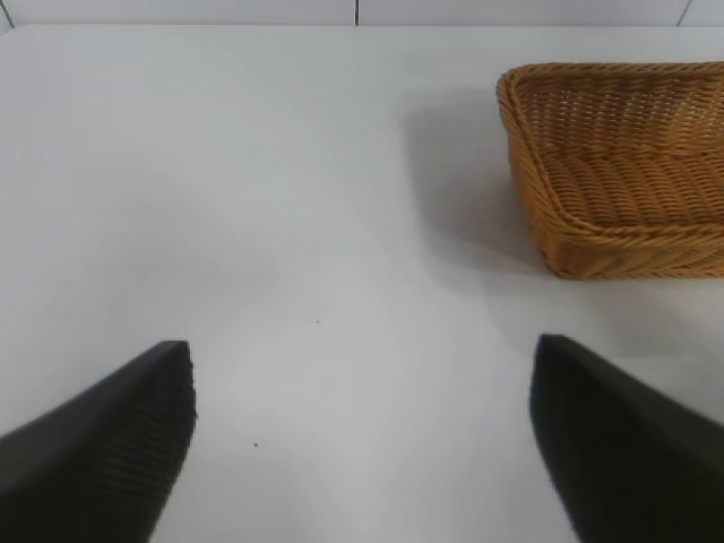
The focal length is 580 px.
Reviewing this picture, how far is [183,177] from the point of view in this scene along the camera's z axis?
0.512 metres

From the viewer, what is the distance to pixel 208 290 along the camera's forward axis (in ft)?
1.420

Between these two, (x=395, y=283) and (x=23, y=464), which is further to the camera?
(x=395, y=283)

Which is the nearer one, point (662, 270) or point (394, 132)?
point (662, 270)

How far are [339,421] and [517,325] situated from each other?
0.149 meters

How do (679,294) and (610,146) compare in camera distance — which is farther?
(610,146)

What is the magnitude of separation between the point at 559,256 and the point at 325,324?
0.577 ft

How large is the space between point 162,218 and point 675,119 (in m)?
0.459

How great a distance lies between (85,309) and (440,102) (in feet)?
1.265

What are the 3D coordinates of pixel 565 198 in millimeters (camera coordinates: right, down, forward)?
(165, -49, 493)

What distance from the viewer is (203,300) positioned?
0.426 meters

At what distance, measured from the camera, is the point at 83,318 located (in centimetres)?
41.1

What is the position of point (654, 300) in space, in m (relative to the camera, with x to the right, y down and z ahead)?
(0.216, 0.033, 0.445)

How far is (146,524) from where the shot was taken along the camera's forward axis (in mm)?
102

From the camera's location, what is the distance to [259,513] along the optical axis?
327 mm

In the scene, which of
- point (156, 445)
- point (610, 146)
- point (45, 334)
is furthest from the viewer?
point (610, 146)

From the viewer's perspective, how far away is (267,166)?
0.526 metres

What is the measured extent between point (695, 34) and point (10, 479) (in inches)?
33.09

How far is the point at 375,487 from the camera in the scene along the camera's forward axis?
0.340m

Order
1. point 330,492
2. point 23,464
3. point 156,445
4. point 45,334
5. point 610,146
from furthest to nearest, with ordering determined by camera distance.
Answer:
point 610,146 > point 45,334 > point 330,492 > point 156,445 > point 23,464

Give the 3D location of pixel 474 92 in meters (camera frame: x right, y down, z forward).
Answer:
(0.111, -0.173, 0.618)

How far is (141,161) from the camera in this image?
523 mm

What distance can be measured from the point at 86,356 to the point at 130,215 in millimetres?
134
